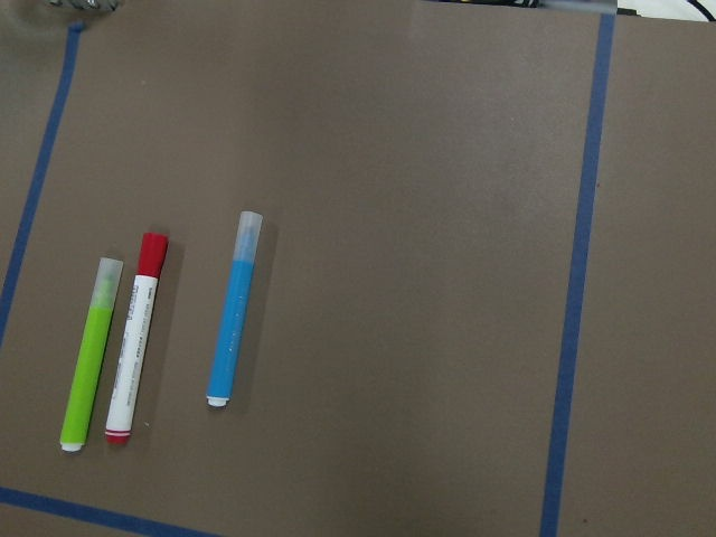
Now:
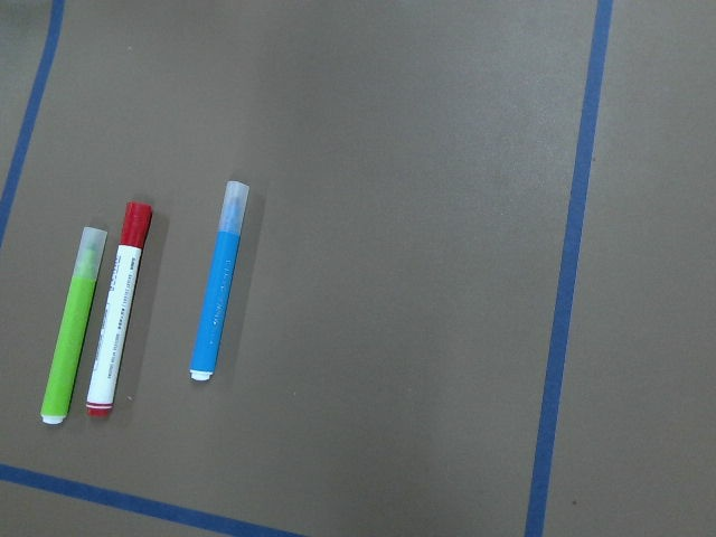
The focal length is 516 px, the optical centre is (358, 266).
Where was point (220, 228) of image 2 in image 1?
[235, 257]
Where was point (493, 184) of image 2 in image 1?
[501, 210]
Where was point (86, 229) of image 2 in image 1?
[103, 260]
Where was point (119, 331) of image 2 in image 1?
[137, 359]
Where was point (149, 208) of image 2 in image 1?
[165, 238]
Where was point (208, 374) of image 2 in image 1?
[225, 400]
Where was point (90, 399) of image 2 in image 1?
[108, 427]
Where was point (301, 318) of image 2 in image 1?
[315, 343]
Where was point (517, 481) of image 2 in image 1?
[531, 502]
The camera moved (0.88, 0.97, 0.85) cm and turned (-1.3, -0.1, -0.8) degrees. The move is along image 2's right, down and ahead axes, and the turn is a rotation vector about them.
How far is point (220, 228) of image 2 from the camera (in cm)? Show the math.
In image 1: (235, 257)
Lens distortion: small
With the camera's turn undone = (235, 257) rotated by (1.3, 0.1, 0.8) degrees = (236, 244)
Shift in x = 236 - 220 = 16 px
Pixels from centre = 236 - 358 = -122 px
Depth = (focal length * move right - pixels from centre * move ahead) / shift = (516 * 0.88 - (-122) * 0.85) / 16 = (454.08 - (-103.7)) / 16 = 557.78 / 16 = 34.9 cm
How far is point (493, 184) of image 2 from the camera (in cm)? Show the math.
In image 1: (501, 210)
Lens distortion: small
With the camera's turn undone = (501, 210) rotated by (1.3, 0.1, 0.8) degrees = (503, 200)
Shift in y = 200 - 184 = 16 px
Pixels from centre = 200 - 266 = -66 px
Depth = (focal length * move down - pixels from centre * move ahead) / shift = (516 * 0.97 - (-66) * 0.85) / 16 = (500.52 - (-56.1)) / 16 = 556.62 / 16 = 34.8 cm
